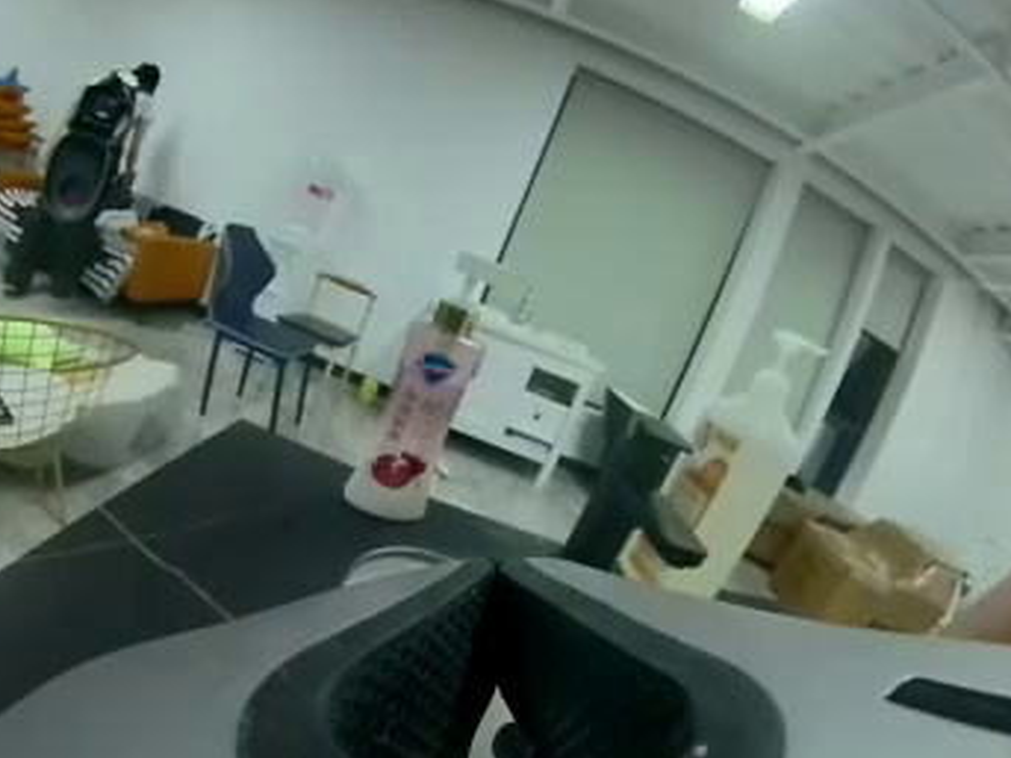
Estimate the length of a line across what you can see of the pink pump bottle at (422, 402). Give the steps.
Physical span: about 20.8 cm
Opposite edges: (378, 514), (462, 304)
Span in the image = sqrt((462 - 378)^2 + (514 - 304)^2) = 226 px
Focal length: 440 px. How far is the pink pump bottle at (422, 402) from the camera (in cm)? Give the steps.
Depth = focal length * physical span / span in the image = 440 * 20.8 / 226 = 40.5 cm
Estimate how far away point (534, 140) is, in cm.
283.7
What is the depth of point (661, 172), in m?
2.916
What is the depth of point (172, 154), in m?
2.754
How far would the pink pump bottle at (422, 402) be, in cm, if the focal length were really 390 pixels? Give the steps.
Depth = focal length * physical span / span in the image = 390 * 20.8 / 226 = 35.9 cm
